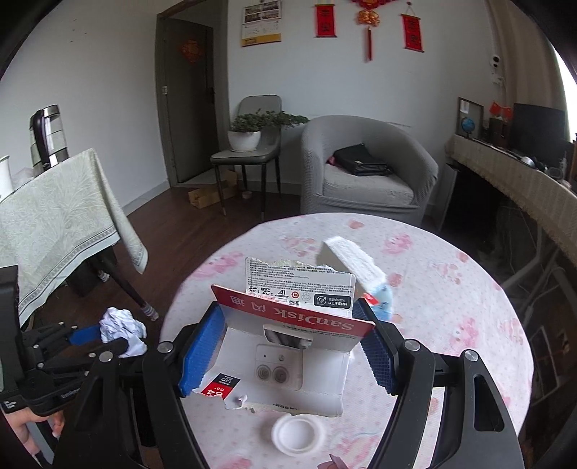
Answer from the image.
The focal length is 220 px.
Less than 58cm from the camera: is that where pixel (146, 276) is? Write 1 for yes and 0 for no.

0

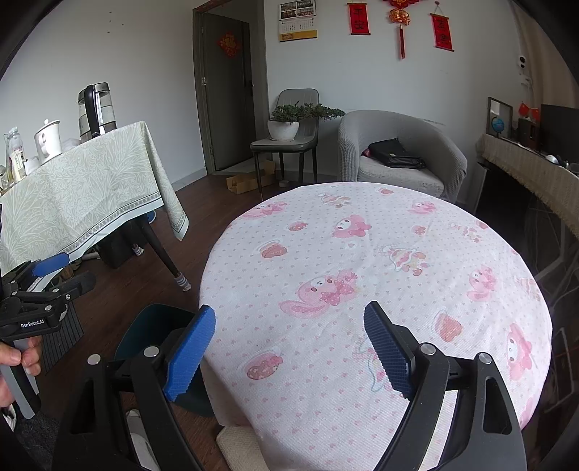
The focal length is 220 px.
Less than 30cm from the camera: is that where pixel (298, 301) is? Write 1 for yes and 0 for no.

1

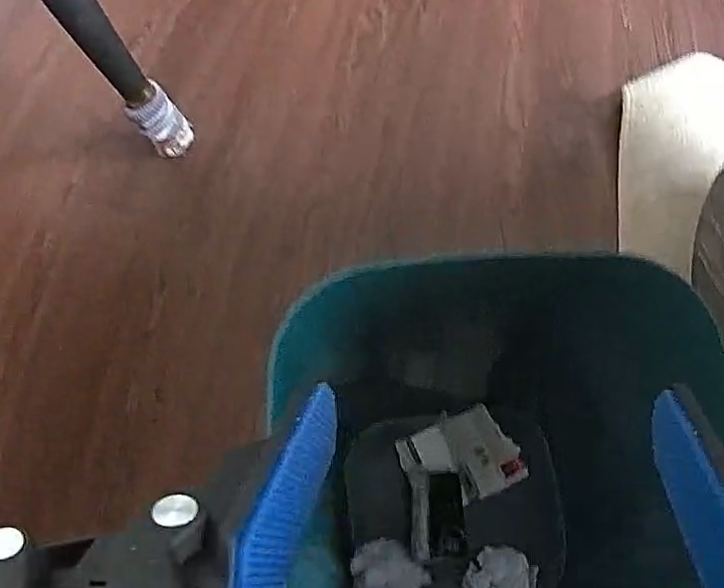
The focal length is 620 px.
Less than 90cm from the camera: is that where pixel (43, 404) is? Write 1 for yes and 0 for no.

1

